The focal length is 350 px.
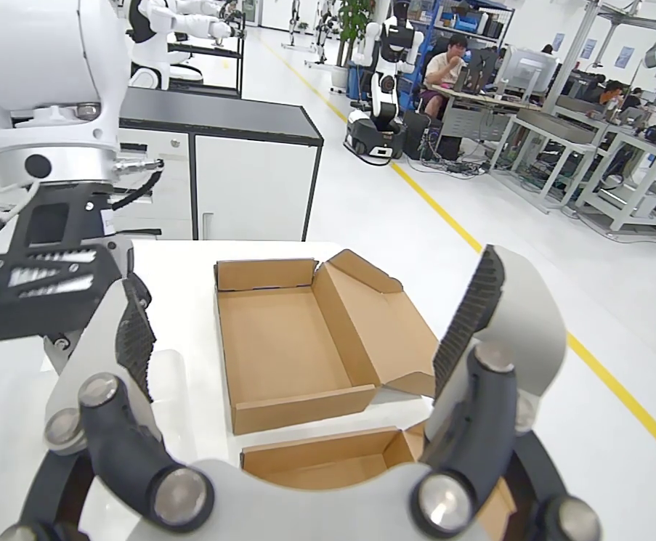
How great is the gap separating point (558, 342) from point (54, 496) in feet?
0.357

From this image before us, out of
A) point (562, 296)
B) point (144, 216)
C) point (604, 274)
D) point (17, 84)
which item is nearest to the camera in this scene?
point (17, 84)

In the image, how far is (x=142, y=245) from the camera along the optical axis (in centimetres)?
77.2

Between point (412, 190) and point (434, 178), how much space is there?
0.529m

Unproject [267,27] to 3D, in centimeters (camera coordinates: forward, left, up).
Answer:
(601.8, 112.6, 432.0)

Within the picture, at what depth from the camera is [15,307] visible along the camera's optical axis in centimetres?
15.0

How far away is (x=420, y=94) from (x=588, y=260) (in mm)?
2387

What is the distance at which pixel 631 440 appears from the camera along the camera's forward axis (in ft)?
4.909

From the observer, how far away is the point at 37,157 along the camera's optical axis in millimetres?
211

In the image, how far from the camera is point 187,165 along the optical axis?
96.6cm

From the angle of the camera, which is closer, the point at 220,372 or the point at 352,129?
the point at 220,372

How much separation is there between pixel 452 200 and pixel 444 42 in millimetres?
1807

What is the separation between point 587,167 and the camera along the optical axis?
11.261 feet

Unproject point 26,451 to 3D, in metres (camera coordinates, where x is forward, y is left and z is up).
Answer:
(0.415, 0.379, -0.228)

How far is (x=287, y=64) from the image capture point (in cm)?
533.4

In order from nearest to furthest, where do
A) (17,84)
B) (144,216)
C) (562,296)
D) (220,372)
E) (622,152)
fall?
(17,84), (220,372), (144,216), (562,296), (622,152)

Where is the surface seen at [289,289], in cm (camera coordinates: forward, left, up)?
(74.9, 9.2, -4.2)

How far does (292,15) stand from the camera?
228.51 inches

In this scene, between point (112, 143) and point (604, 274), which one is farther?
point (604, 274)

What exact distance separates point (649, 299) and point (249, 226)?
2951mm

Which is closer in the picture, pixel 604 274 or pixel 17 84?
pixel 17 84

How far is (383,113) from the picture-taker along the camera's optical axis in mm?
3383

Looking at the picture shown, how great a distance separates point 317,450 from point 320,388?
13.2cm
